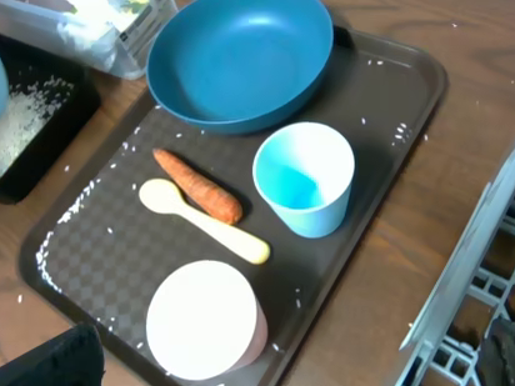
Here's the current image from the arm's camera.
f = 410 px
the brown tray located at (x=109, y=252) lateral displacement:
Left 0.174 m.
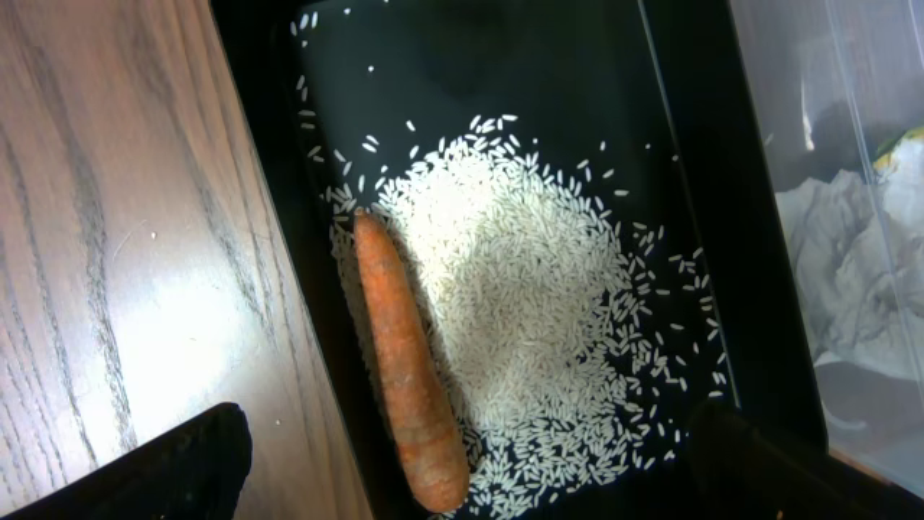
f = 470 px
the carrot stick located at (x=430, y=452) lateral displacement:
Left 0.013 m.
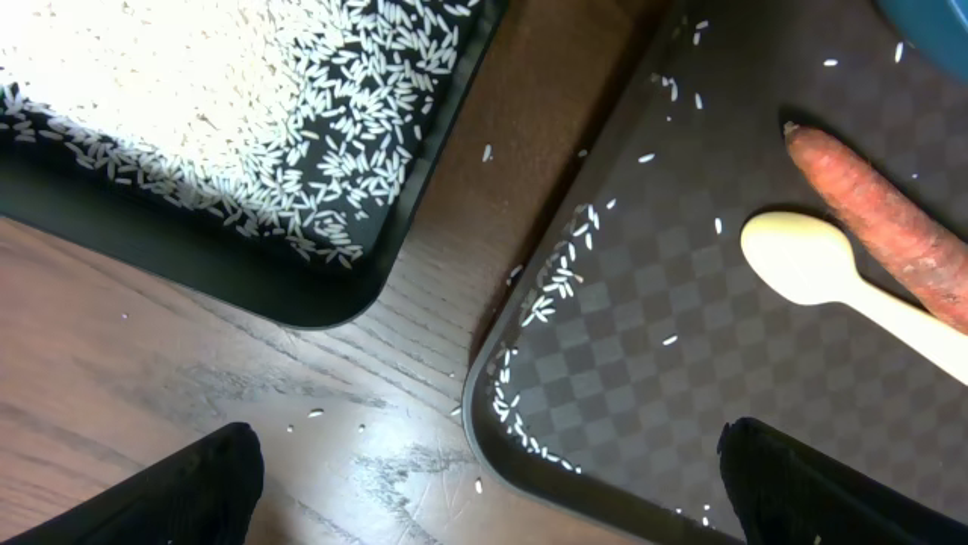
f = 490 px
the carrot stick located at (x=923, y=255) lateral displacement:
Right 0.166 m.
